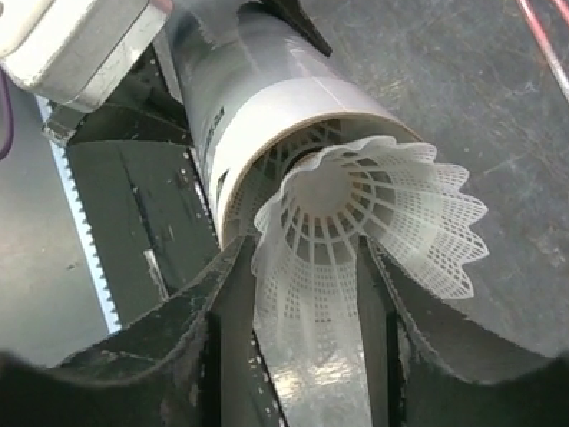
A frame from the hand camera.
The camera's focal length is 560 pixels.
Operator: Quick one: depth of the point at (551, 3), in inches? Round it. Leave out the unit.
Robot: 16
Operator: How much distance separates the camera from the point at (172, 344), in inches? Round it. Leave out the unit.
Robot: 3
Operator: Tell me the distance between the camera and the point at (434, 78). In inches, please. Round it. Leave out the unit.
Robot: 17
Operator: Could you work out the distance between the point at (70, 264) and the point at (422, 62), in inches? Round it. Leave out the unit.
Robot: 14
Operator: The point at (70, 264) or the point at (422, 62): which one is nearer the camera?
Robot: point at (422, 62)
